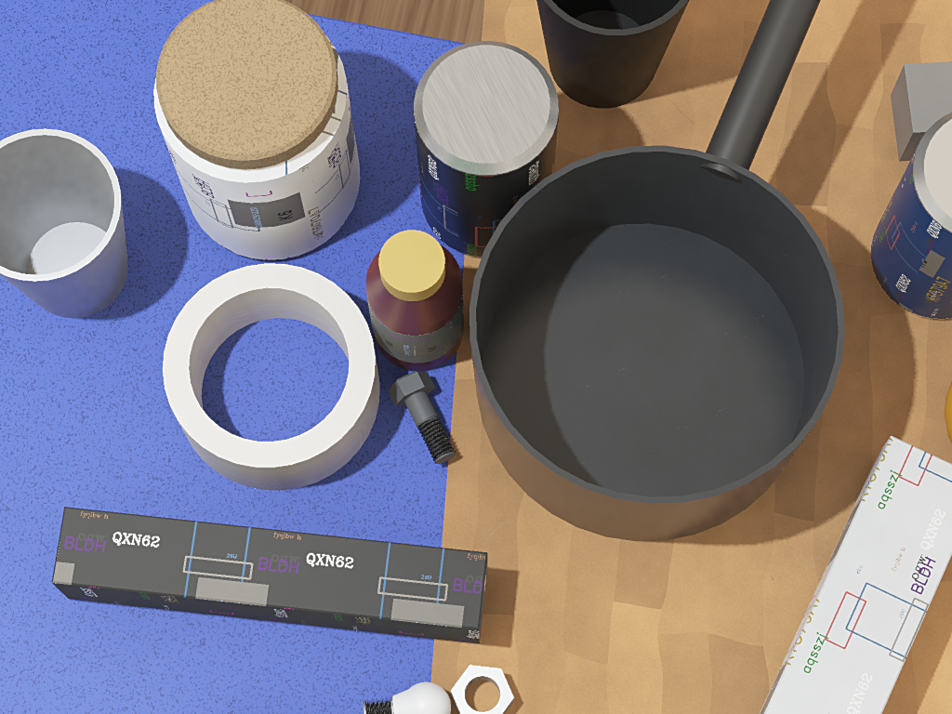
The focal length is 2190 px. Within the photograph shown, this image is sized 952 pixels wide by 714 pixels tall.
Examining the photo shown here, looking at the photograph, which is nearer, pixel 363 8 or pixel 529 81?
pixel 529 81

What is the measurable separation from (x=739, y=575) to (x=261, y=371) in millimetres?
255

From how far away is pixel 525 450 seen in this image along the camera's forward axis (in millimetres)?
976

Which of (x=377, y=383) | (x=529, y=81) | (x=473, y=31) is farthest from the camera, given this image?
(x=473, y=31)

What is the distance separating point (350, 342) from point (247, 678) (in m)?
0.167

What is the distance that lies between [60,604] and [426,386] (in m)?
0.205

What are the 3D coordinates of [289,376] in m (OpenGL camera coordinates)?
(-0.092, -0.010, -1.085)

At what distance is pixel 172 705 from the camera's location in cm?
104.0

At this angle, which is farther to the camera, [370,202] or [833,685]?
[370,202]

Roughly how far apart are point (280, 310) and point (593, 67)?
0.195 meters

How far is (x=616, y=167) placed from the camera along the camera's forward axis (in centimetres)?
102.9

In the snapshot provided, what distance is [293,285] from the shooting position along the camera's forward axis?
3.438 ft

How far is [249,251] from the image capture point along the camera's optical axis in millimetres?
1087

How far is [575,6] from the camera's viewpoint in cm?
112.2

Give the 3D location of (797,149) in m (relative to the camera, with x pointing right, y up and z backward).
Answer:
(0.164, 0.106, -1.117)

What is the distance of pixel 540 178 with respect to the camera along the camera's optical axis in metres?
1.024

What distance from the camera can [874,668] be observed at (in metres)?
1.003
